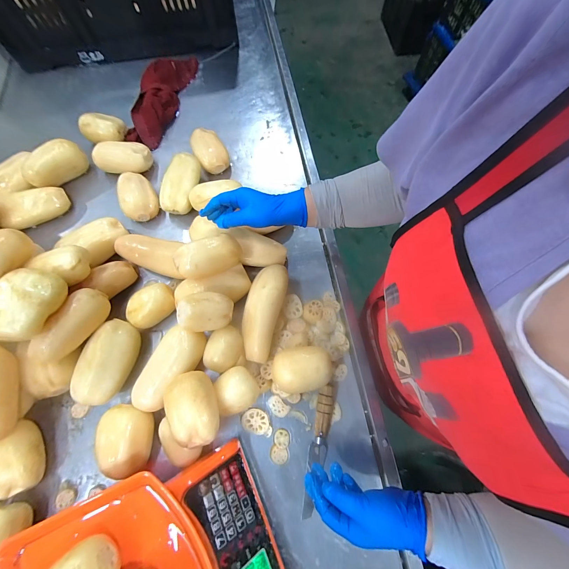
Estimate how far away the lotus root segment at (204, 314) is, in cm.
44.6
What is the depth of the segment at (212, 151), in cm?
63.2
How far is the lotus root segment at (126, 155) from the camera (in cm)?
61.3
